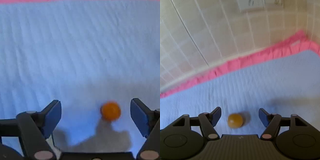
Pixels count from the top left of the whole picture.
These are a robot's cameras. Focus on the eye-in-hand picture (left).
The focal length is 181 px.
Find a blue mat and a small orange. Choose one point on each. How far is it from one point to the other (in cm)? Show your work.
Blue mat: at (22, 59), depth ≈ 22.5 cm
Small orange: at (110, 110), depth ≈ 21.3 cm
Offset in the image plane ≈ 13.0 cm
Depth offset = 22.5 - 21.3 = 1.2 cm
Total distance = sqrt(offset in the image plane^2 + depth offset^2) = sqrt(13.0^2 + 1.2^2) = 13.1 cm
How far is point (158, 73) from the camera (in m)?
0.286
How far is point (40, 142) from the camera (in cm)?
6.6
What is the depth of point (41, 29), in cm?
26.6
